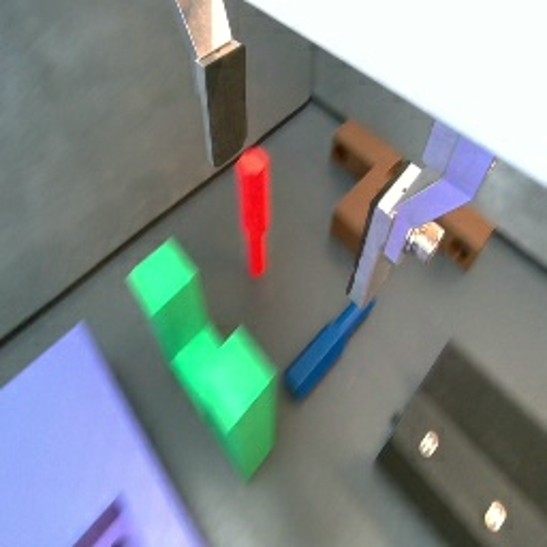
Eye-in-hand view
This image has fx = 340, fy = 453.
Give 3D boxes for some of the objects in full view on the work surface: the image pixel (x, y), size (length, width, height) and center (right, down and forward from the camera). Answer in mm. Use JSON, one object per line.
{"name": "green plastic block", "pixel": [233, 389], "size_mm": [69, 67, 99], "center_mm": [-22, 55, 229]}
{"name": "green plastic block", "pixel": [167, 285], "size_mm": [36, 33, 99], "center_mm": [-69, 32, 245]}
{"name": "red plastic peg", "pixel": [253, 167], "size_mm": [24, 21, 100], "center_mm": [-17, -33, 295]}

